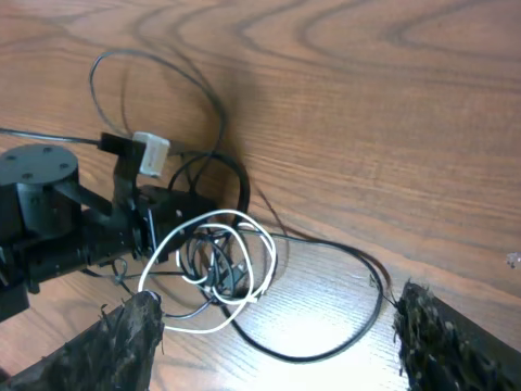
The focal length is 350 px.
Is the target, the white plug, left or right of where the fingers are?
Left, judging by the image.
Advance the TCP 0.51 m along its approach direction: would it remain short of the white plug? Write 1 for yes and 0 for no.
0
